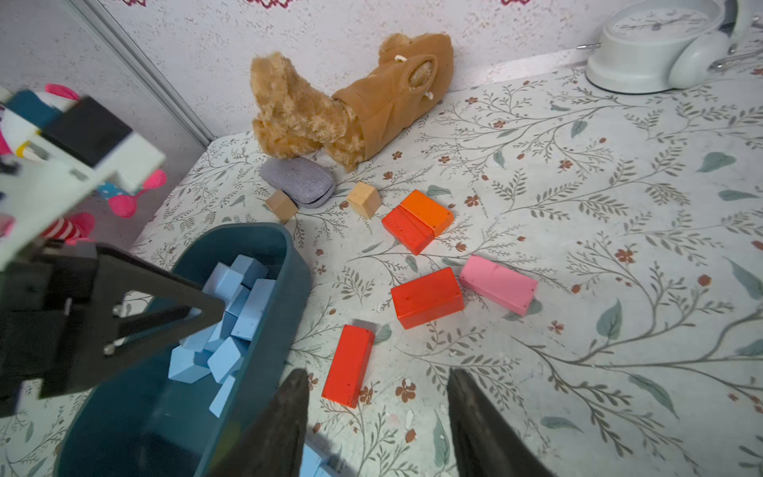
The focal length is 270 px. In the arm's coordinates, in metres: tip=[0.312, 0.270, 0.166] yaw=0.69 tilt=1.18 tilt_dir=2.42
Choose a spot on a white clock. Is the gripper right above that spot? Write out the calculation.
White clock: pixel (666, 40)
Where the gripper would land: (448, 431)
Offset right in the image: about 0.290 m
Offset up in the image: about 0.315 m
Image right, in the arm's axes = (cos(yaw), sin(yaw)) = (cos(0.69), sin(0.69)) = (0.771, 0.637)
Image up, in the arm's axes = (-sin(yaw), cos(yaw)) = (-0.637, 0.771)
Move = offset right * image right + offset up * image up = 0.290 * (0.771, 0.637) + 0.315 * (-0.637, 0.771) = (0.023, 0.428) m
Target = tip + move = (0.312, 0.270) + (0.023, 0.428) = (0.335, 0.698) m
Distance to move = sqrt(0.023^2 + 0.428^2) = 0.429 m
Lined up (within 0.02 m)? 0.429 >= 0.02, so no
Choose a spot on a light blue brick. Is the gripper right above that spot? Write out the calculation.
Light blue brick: pixel (189, 363)
Where the gripper would land: (448, 431)
Offset right in the image: about -0.247 m
Offset up in the image: about 0.054 m
Image right, in the arm's axes = (cos(yaw), sin(yaw)) = (cos(0.69), sin(0.69)) = (0.771, 0.637)
Image up, in the arm's axes = (-sin(yaw), cos(yaw)) = (-0.637, 0.771)
Move = offset right * image right + offset up * image up = -0.247 * (0.771, 0.637) + 0.054 * (-0.637, 0.771) = (-0.225, -0.116) m
Target = tip + move = (0.312, 0.270) + (-0.225, -0.116) = (0.087, 0.154) m
Distance to move = sqrt((-0.225)^2 + (-0.116)^2) = 0.253 m
Lined up (within 0.02 m)? 0.253 >= 0.02, so no
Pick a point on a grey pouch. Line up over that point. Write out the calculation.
Grey pouch: pixel (298, 176)
Where the gripper would land: (448, 431)
Offset right in the image: about -0.163 m
Offset up in the image: about 0.283 m
Image right, in the arm's axes = (cos(yaw), sin(yaw)) = (cos(0.69), sin(0.69)) = (0.771, 0.637)
Image up, in the arm's axes = (-sin(yaw), cos(yaw)) = (-0.637, 0.771)
Move = offset right * image right + offset up * image up = -0.163 * (0.771, 0.637) + 0.283 * (-0.637, 0.771) = (-0.306, 0.114) m
Target = tip + move = (0.312, 0.270) + (-0.306, 0.114) = (0.006, 0.384) m
Distance to move = sqrt((-0.306)^2 + 0.114^2) = 0.327 m
Lined up before moving (within 0.02 m)? 0.327 >= 0.02, so no
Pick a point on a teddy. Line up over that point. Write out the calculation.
Teddy: pixel (351, 123)
Where the gripper would land: (448, 431)
Offset right in the image: about -0.065 m
Offset up in the image: about 0.304 m
Image right, in the arm's axes = (cos(yaw), sin(yaw)) = (cos(0.69), sin(0.69)) = (0.771, 0.637)
Image up, in the arm's axes = (-sin(yaw), cos(yaw)) = (-0.637, 0.771)
Move = offset right * image right + offset up * image up = -0.065 * (0.771, 0.637) + 0.304 * (-0.637, 0.771) = (-0.244, 0.193) m
Target = tip + move = (0.312, 0.270) + (-0.244, 0.193) = (0.068, 0.463) m
Distance to move = sqrt((-0.244)^2 + 0.193^2) = 0.311 m
Lined up before moving (within 0.02 m)? 0.311 >= 0.02, so no
